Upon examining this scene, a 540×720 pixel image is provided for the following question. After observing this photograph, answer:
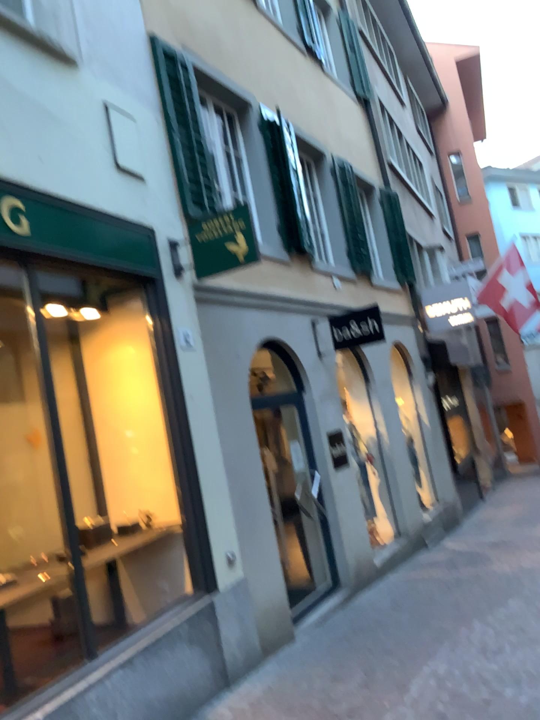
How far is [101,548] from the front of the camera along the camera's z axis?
3.90 metres

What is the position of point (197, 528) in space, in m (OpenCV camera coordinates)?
(-0.51, 1.26, 4.29)

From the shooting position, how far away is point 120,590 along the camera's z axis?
4418mm

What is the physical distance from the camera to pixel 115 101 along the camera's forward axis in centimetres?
439

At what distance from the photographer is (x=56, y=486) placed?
3318 mm

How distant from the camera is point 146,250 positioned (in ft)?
14.3

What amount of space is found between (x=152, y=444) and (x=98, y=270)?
1.33 metres

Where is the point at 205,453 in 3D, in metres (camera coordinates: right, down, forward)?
(-0.48, 0.76, 4.53)

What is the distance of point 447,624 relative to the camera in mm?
4414

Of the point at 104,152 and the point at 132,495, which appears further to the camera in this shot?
the point at 132,495

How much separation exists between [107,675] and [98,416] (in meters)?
1.87

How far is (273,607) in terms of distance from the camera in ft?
15.8

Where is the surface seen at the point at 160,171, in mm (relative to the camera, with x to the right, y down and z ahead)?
(-851, -1418, 4723)

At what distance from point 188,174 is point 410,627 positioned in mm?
3866

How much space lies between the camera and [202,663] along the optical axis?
3.93m

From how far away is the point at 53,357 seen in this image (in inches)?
184

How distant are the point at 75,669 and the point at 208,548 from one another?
1.27 m

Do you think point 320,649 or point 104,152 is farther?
point 320,649

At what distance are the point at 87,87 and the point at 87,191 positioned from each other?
83 cm

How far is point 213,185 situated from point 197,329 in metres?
1.13
